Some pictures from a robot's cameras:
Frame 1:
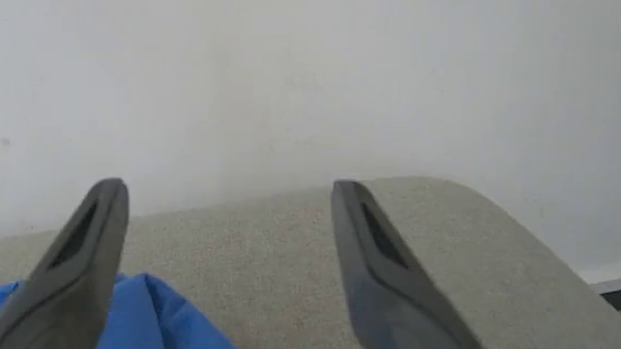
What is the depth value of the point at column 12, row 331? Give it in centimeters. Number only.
7.1

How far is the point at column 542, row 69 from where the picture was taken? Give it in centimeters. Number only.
60.5

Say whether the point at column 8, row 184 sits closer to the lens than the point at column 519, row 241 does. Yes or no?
No

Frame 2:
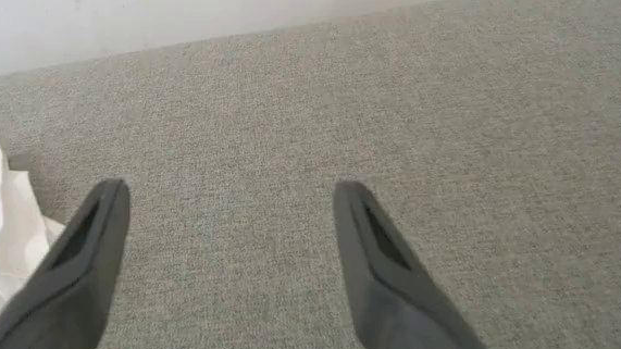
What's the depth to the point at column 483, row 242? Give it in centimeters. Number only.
21.8

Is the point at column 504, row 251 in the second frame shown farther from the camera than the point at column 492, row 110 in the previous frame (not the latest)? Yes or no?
No

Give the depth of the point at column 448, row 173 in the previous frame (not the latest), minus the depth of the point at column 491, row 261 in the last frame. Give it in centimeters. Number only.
43.3

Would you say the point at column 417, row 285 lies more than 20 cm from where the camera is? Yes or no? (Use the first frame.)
No

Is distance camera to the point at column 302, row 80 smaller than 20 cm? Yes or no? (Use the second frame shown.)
No

